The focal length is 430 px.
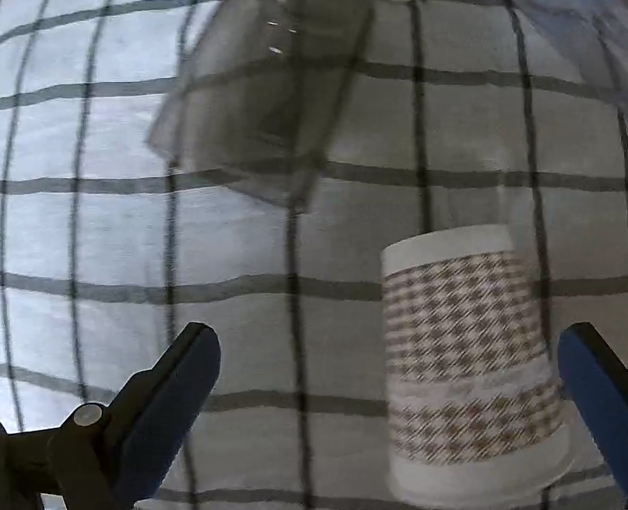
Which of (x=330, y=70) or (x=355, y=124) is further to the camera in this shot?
(x=355, y=124)

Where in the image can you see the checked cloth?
(48,125)

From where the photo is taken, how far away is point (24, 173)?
203 millimetres

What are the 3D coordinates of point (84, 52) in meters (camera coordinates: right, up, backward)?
(-0.140, 0.111, -0.203)

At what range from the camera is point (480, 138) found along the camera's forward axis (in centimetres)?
18.3

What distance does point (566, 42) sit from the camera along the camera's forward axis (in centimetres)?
16.6

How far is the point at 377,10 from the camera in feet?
0.621

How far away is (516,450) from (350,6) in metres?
0.169

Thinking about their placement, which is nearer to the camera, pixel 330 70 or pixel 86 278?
pixel 330 70

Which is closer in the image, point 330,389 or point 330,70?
point 330,70

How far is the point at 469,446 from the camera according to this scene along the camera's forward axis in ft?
0.386

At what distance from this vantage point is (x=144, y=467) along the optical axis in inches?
2.94

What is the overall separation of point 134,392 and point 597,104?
0.236 m

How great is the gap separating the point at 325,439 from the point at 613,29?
8.94 inches

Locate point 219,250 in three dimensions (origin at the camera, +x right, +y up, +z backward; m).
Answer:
(-0.043, 0.001, -0.192)

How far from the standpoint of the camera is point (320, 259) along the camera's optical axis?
18.8 cm

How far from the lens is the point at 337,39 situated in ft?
0.481

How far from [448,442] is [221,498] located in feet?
0.422
